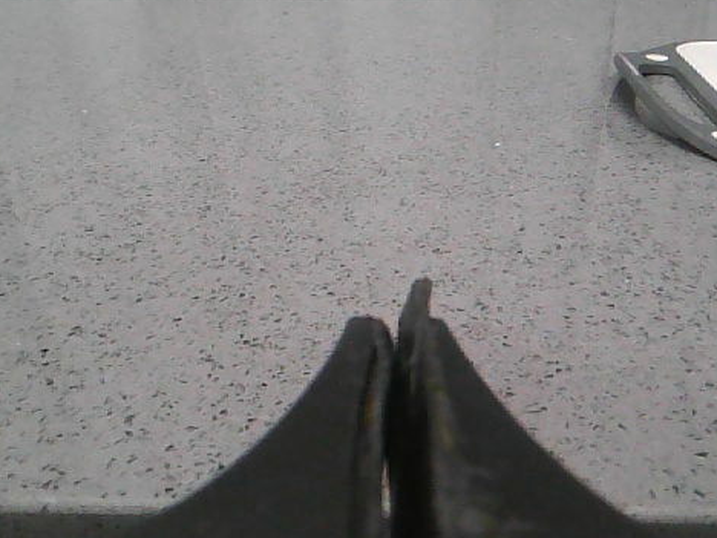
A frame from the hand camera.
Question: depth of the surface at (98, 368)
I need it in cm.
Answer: around 25.1 centimetres

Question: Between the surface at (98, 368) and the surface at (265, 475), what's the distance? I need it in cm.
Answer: around 19.2 centimetres

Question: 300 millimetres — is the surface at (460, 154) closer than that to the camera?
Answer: no

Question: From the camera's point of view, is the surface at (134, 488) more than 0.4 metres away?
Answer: no

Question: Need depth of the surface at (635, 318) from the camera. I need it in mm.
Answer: around 261 millimetres

